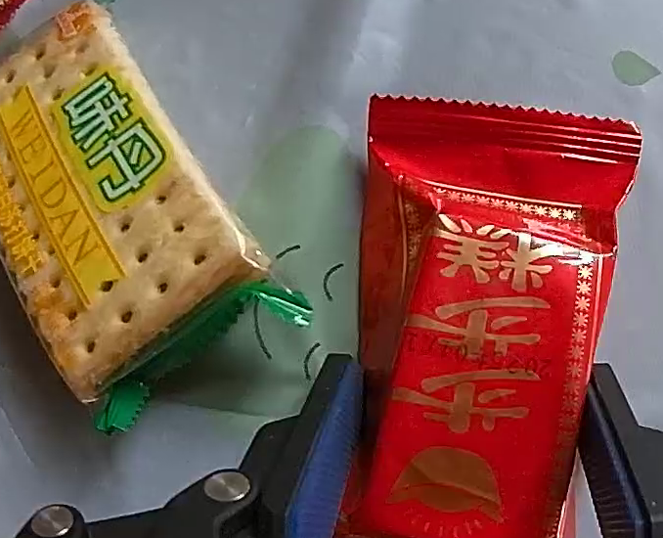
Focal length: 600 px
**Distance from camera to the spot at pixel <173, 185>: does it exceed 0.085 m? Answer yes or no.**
Yes

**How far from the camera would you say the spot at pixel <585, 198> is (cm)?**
12.2 cm

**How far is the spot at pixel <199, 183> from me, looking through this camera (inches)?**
4.7 in

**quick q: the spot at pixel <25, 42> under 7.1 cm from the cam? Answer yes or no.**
No

